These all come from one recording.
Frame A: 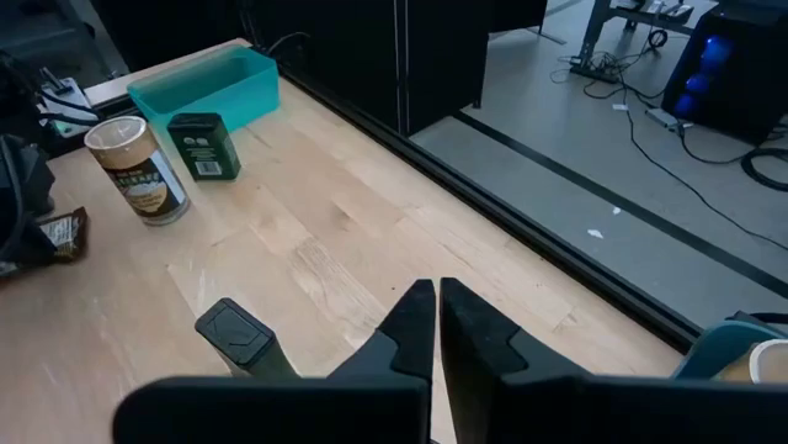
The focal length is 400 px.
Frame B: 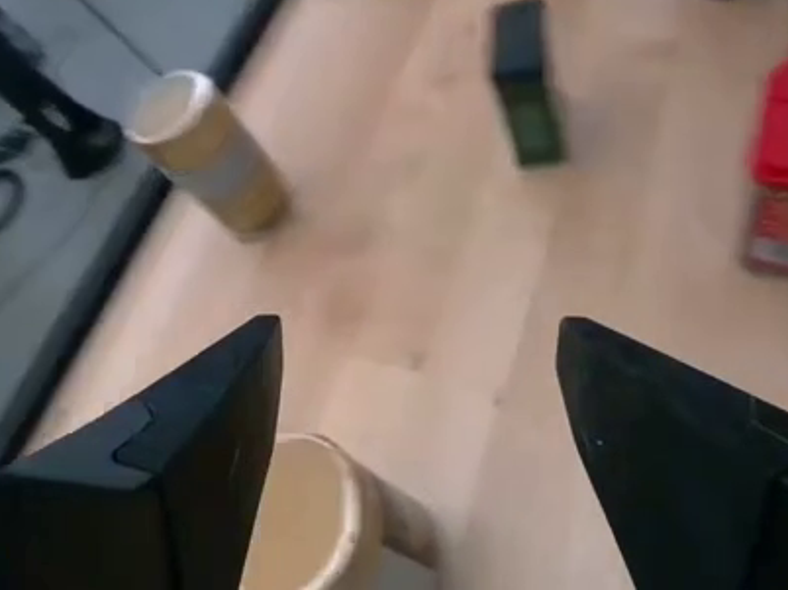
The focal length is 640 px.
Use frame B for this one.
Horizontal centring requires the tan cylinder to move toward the right.
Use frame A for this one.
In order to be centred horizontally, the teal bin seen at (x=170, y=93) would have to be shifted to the right.
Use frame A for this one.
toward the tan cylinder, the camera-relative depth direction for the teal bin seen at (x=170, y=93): closer
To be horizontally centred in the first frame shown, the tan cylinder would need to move right.
